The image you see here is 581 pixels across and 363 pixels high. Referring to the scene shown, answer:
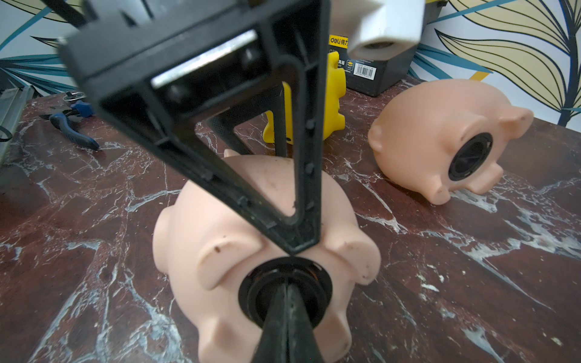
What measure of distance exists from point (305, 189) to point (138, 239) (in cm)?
19.3

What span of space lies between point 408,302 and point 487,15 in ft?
1.644

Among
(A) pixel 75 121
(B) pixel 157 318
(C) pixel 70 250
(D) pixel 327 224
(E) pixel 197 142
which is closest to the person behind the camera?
(E) pixel 197 142

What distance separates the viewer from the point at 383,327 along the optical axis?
0.145m

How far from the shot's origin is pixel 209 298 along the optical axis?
0.304 ft

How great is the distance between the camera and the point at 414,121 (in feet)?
0.578

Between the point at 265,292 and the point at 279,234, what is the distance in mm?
30

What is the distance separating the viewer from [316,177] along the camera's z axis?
0.240 ft

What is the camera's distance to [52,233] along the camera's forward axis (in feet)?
0.643

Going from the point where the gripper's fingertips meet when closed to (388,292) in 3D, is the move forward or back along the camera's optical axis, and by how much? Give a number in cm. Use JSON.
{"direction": "forward", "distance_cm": 6.6}

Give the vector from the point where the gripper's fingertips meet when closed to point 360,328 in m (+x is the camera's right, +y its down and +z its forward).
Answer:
(0.053, 0.049, 0.050)

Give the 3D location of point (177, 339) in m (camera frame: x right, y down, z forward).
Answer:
(-0.074, 0.103, 0.141)

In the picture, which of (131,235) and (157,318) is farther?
(131,235)

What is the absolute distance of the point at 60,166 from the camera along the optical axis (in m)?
0.262

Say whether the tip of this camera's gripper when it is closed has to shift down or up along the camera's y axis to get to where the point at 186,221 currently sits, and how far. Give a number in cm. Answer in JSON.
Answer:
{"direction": "up", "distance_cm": 3.2}

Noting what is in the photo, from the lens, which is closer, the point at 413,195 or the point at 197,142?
the point at 197,142

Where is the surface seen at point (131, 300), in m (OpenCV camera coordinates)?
(-0.118, 0.088, 0.157)

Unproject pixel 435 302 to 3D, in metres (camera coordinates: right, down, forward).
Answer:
(0.115, 0.088, 0.156)

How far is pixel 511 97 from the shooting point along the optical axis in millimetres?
382

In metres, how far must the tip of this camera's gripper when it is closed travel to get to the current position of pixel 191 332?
0.096

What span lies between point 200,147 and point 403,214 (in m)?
0.215

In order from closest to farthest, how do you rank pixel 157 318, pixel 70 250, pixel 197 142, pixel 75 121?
pixel 197 142
pixel 157 318
pixel 70 250
pixel 75 121

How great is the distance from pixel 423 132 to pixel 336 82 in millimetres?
104

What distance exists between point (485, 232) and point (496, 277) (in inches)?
1.72

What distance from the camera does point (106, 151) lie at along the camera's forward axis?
28.3 cm

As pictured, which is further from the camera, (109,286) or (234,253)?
(109,286)

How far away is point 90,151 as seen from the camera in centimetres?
28.3
